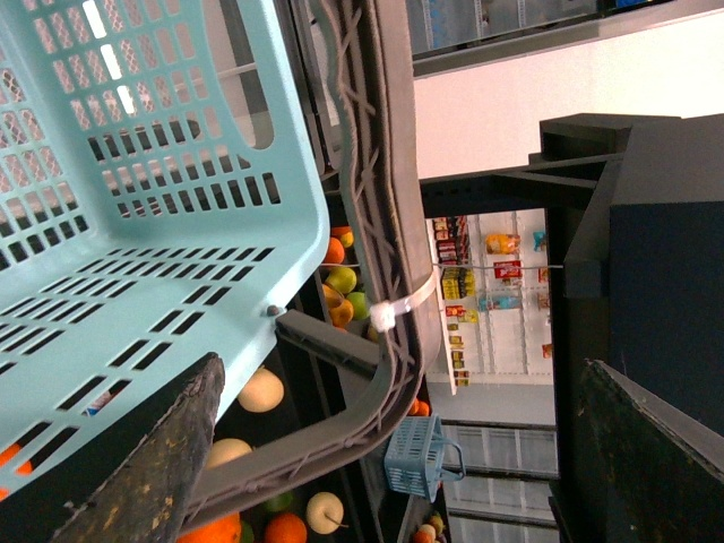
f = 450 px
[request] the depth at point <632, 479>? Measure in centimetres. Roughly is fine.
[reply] 8 centimeters, roughly.
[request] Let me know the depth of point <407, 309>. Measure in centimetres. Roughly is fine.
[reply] 14 centimeters.
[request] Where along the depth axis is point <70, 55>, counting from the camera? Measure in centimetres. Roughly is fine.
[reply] Close to 31 centimeters.
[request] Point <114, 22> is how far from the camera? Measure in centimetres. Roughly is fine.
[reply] 30 centimeters, roughly.
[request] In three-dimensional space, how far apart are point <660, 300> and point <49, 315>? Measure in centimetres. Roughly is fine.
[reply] Looks like 39 centimeters.
